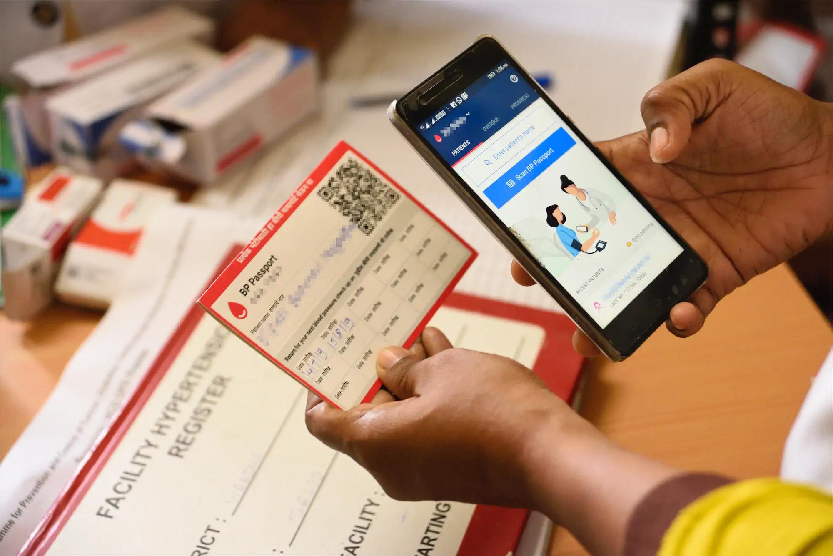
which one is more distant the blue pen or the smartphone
blue pen
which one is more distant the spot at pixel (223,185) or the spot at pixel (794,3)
spot at pixel (794,3)
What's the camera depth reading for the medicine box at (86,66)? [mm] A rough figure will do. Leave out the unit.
592
